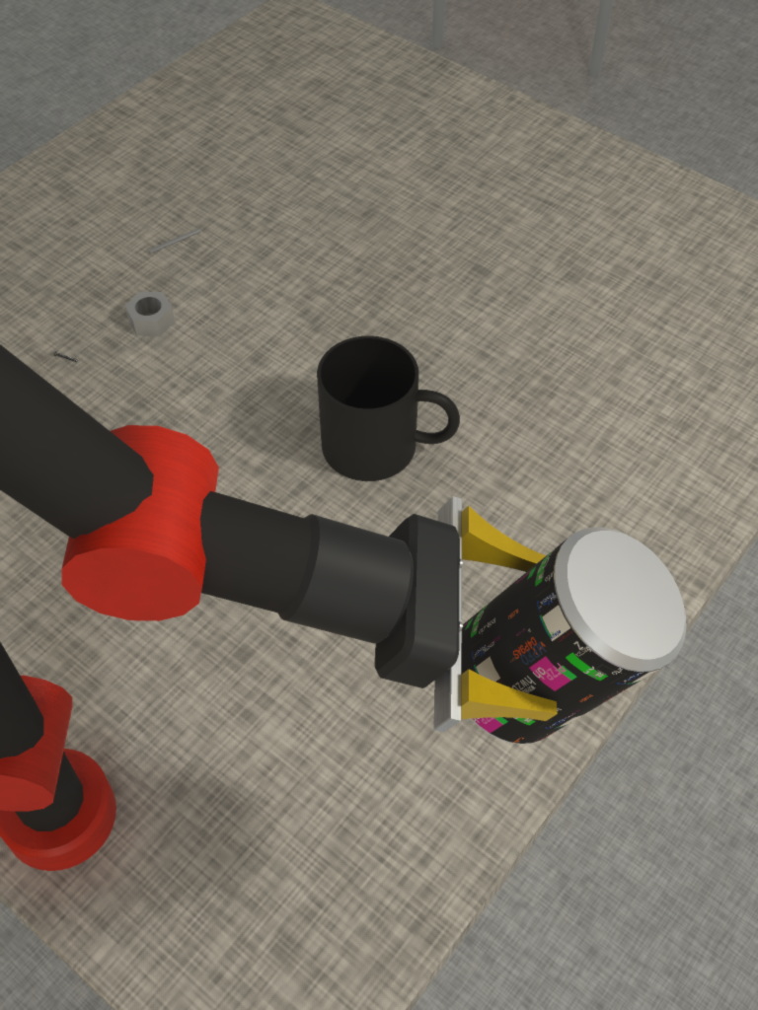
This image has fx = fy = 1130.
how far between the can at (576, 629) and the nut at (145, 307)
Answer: About 70 cm apart.
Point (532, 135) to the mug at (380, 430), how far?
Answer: Somewhere around 51 cm.
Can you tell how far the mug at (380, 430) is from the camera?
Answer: 91 cm or so.
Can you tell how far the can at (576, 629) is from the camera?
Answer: I'd estimate 51 cm.
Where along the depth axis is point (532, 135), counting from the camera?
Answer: The camera is 125 cm from point (532, 135).
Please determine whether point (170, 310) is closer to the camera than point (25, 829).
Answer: No.
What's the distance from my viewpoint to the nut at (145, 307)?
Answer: Roughly 108 cm.
